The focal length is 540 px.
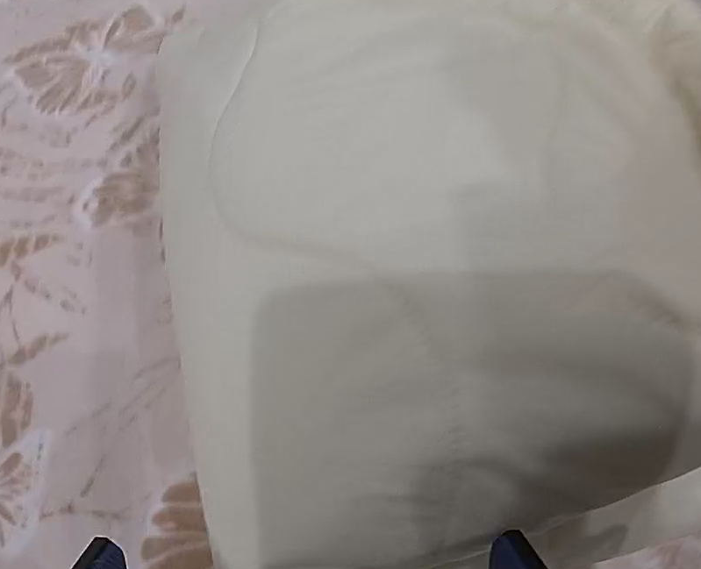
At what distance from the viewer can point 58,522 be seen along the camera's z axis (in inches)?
7.01

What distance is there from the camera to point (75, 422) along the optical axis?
0.20 meters

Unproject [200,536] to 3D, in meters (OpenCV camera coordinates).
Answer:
(-0.057, 0.095, 0.184)

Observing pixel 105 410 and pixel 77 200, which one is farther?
pixel 77 200

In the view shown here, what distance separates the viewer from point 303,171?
0.14 m

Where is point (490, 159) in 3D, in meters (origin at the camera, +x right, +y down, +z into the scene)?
(0.033, -0.031, 0.125)

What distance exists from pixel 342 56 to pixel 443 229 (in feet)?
0.23

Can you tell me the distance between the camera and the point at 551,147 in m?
0.12

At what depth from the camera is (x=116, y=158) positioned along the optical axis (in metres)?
0.28

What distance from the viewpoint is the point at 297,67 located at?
159 millimetres

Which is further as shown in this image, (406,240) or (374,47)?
(374,47)

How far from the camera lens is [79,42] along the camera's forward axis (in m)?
0.35

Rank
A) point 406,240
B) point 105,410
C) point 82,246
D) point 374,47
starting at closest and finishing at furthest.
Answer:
point 406,240 < point 374,47 < point 105,410 < point 82,246

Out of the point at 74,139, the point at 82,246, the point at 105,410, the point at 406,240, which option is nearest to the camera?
the point at 406,240

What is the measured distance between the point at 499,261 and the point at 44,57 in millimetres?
385

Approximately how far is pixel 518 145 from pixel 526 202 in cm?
1.6

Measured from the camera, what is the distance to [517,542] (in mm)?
103

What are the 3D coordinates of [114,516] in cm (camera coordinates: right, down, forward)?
(-9.2, 8.9, 18.3)

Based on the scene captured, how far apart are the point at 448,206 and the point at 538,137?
0.100ft

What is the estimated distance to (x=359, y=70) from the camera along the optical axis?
0.15 meters

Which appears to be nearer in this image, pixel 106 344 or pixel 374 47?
pixel 374 47

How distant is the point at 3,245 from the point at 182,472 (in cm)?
16.4

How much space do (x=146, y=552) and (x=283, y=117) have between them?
0.536 feet
